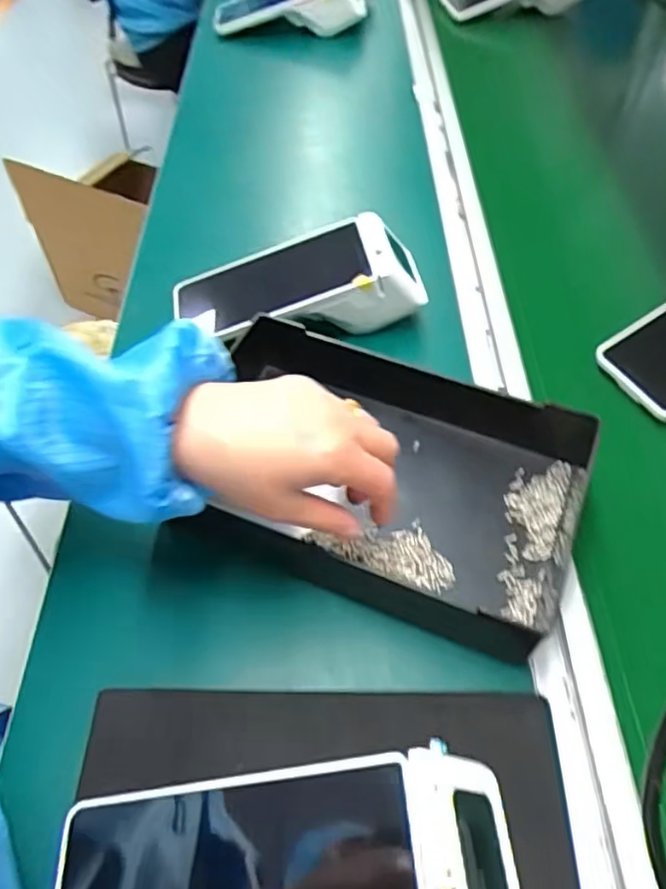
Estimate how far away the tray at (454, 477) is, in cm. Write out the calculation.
Opposite edges: (231, 352), (592, 462)
Actual size ≈ 25.1 cm
Apparent size = sqrt((592 - 231)^2 + (462 - 352)^2) = 377 px
Focal length ≈ 650 px
Depth = focal length * actual size / apparent size = 650 * 25.1 / 377 = 43.3 cm
